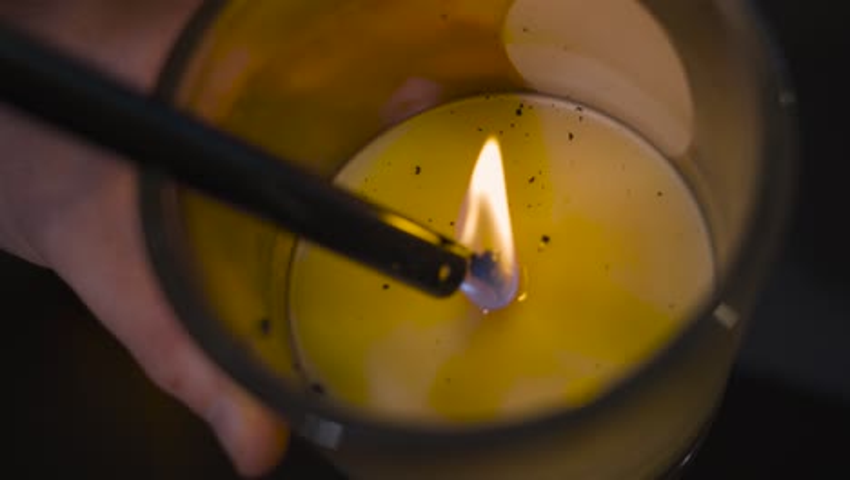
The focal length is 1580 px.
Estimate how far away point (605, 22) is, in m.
0.257
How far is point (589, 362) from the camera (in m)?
0.245
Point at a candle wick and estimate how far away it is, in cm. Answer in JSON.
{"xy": [489, 282], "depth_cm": 24.6}
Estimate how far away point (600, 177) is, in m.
0.263
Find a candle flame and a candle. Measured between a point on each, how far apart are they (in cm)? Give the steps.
Candle flame: pixel (489, 233), depth ~ 24.9 cm
Candle: pixel (565, 266), depth ~ 25.7 cm
Difference across the image ~ 1.4 cm
Depth difference = 25.7 - 24.9 = 0.8 cm
Total distance = sqrt(difference across the image**2 + depth difference**2) = sqrt(1.4**2 + 0.8**2) = 1.6 cm
